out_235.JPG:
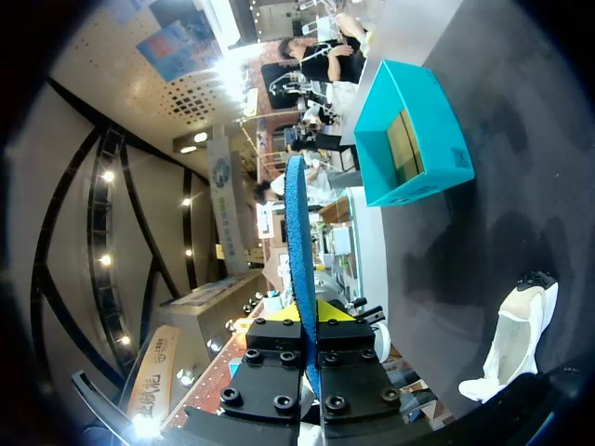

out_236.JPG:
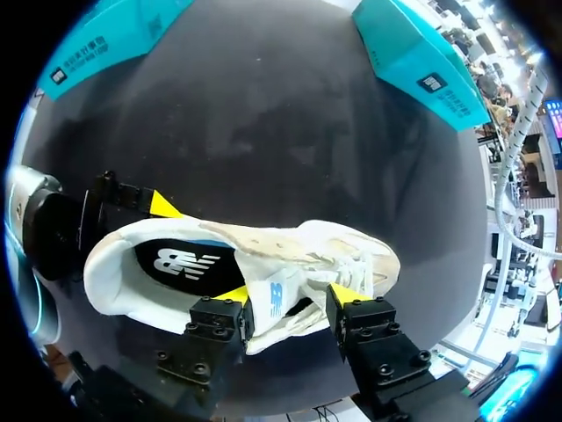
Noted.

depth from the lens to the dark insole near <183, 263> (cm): 13.3
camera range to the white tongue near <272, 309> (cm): 10.4
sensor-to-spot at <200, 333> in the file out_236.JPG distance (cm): 6.4
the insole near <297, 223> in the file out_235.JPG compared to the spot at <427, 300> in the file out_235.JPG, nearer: insole near <297, 223> in the file out_235.JPG
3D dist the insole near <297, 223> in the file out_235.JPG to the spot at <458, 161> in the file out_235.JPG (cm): 37.4
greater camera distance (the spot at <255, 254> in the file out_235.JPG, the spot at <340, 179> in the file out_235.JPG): spot at <255, 254> in the file out_235.JPG
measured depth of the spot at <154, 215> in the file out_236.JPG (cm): 12.5
